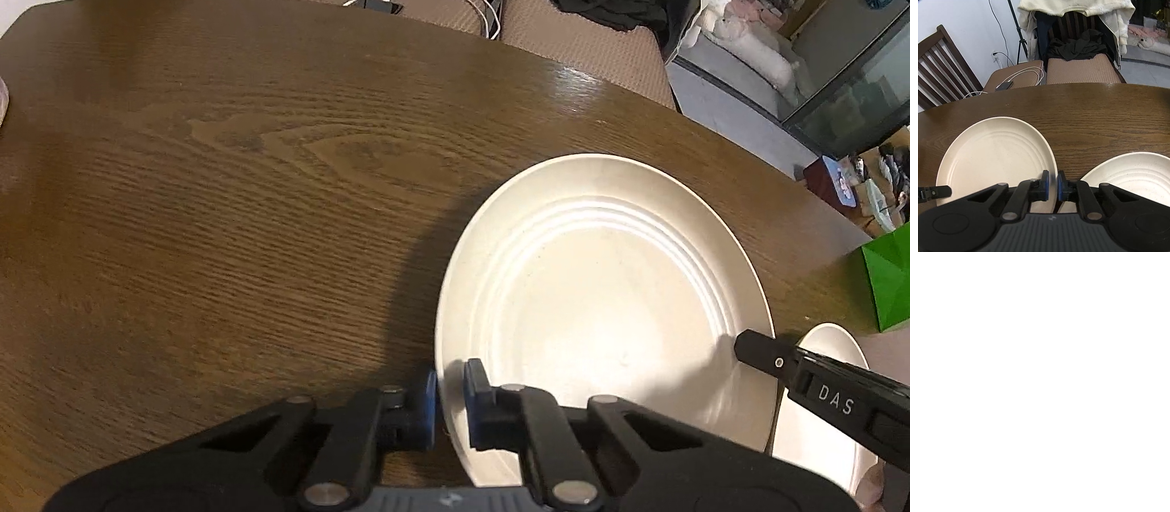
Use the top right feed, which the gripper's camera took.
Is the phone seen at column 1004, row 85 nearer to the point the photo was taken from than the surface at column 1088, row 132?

no

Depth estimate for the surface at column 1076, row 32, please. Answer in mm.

757 millimetres from the camera.

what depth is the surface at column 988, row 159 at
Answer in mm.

Maybe 189 millimetres.

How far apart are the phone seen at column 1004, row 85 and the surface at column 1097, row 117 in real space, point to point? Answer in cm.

Somewhere around 63 centimetres.

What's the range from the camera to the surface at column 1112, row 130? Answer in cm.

Somewhere near 19 centimetres.

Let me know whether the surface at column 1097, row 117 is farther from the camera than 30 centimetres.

no

